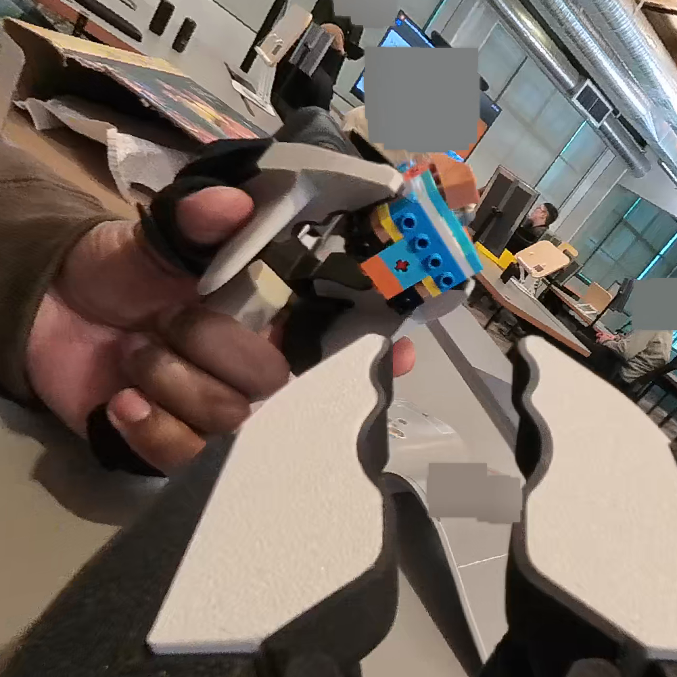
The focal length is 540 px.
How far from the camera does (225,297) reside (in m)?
0.23

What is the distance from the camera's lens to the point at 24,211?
0.26 m

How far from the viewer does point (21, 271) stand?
24.9cm

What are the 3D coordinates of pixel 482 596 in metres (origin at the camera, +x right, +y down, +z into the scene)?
(0.079, 0.142, 0.277)

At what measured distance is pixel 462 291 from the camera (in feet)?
0.60

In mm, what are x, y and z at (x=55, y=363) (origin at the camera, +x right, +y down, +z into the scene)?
(-107, 12, 246)

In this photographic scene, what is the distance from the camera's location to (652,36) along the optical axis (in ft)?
15.38

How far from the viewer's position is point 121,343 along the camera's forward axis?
0.24m

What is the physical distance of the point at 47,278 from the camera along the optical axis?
24.6 cm

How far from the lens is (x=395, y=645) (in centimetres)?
25.0

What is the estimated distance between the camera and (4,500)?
224 millimetres
